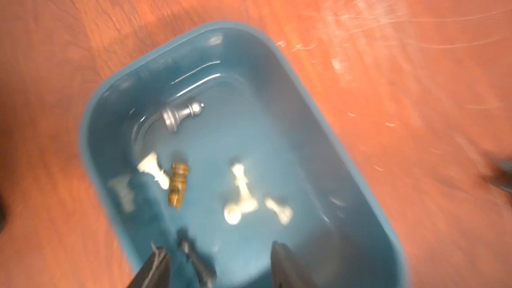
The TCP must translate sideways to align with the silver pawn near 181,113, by 4.4 centimeters to the left.
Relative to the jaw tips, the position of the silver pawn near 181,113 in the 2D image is higher.
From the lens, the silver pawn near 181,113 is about 22.2 centimeters away.
